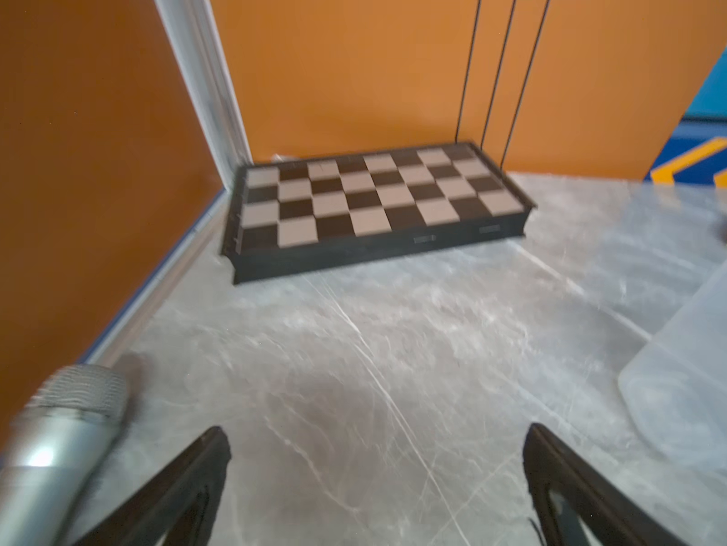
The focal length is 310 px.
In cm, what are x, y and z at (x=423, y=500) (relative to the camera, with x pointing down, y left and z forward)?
(12.5, -3.6, 18.0)

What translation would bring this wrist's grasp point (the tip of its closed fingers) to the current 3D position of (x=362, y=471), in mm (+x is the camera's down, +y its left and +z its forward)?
(66, 5, 95)

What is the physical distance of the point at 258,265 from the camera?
0.288 metres

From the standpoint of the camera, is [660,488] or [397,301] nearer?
[660,488]

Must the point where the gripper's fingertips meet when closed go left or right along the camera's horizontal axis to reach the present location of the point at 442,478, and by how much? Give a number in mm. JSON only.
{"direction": "right", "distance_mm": 44}

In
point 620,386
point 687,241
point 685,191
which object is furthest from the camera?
point 685,191

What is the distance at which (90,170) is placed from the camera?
0.994 ft

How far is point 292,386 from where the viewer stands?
230 mm

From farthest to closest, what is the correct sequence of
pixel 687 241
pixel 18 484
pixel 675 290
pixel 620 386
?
pixel 687 241, pixel 675 290, pixel 620 386, pixel 18 484

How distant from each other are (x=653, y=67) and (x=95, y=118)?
0.608 meters

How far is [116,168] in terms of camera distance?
32.8 centimetres

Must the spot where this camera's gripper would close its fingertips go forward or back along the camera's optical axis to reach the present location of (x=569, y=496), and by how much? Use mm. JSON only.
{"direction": "back", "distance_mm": 21}

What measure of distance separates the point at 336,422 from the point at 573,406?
16.7 centimetres

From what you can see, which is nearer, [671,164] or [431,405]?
[431,405]

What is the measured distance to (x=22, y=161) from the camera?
9.94 inches

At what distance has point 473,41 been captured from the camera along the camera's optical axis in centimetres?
36.0

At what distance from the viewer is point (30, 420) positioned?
175 millimetres

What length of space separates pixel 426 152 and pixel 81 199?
14.65 inches

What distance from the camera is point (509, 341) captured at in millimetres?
248

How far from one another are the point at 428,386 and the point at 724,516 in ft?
0.579

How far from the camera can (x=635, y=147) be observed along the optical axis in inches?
15.76

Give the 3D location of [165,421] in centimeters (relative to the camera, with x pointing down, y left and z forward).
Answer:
(9.5, 13.5, 21.8)

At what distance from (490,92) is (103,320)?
51.1cm

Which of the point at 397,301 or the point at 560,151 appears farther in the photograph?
the point at 560,151

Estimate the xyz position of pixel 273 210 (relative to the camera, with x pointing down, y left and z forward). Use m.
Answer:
(-0.060, 0.092, 0.319)

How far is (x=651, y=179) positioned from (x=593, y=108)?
0.147 meters

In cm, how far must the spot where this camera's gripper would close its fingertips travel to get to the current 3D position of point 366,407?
12.8
